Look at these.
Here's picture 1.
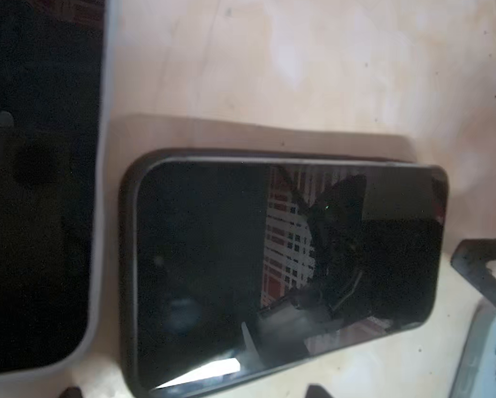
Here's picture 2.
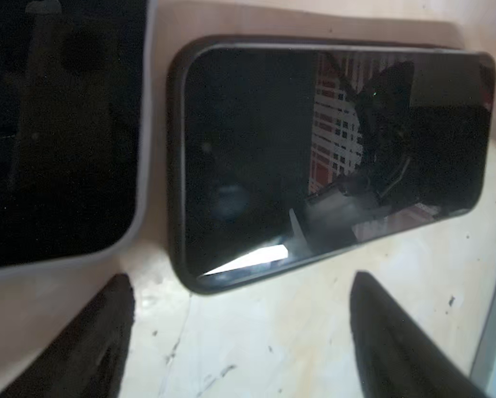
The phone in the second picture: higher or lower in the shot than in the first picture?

higher

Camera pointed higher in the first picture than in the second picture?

yes

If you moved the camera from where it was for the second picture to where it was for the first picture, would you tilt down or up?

up

